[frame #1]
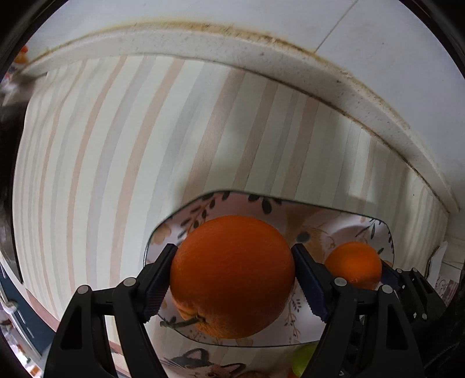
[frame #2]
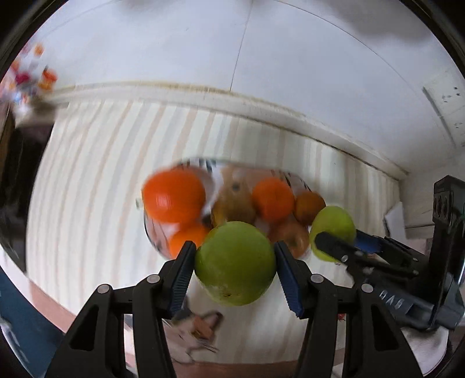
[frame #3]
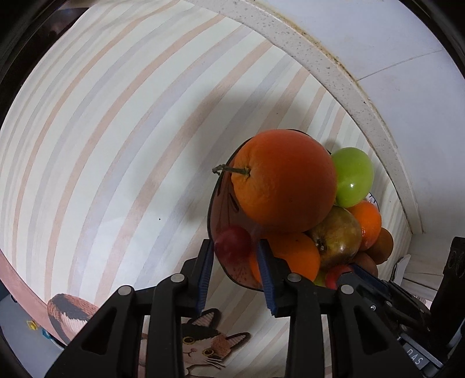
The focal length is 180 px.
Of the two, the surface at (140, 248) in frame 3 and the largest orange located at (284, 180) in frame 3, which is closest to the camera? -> The largest orange located at (284, 180) in frame 3 is closest.
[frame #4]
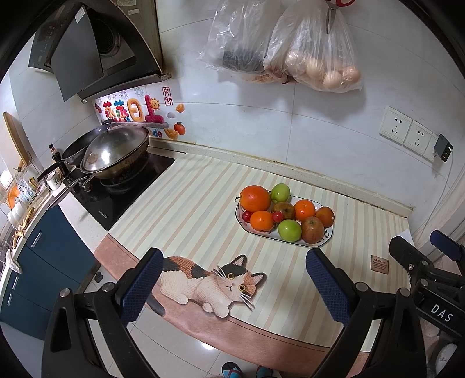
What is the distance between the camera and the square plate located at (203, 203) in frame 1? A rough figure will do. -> Around 0.13m.
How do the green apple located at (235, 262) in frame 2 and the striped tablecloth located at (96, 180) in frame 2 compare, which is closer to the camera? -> The green apple, by the look of it.
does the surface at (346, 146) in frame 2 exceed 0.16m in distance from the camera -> Yes.
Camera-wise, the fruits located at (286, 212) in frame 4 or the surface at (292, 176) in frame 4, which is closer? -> The fruits located at (286, 212) in frame 4 is closer to the camera.
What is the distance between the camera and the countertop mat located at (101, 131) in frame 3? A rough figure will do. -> 0.13m.
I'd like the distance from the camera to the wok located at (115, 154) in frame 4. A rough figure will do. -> I'd say 0.48m.
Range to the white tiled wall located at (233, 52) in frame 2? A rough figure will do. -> 0.19m or so.
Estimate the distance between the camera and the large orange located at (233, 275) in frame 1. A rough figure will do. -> That's 0.08m.
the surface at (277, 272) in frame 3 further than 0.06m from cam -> Yes.
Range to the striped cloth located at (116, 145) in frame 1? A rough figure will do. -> 0.14m or so.
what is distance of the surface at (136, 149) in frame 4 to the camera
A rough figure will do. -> 0.52m.
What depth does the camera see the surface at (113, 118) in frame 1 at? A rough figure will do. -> About 0.14m.
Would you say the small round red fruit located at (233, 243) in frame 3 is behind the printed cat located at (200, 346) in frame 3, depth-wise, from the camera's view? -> No.
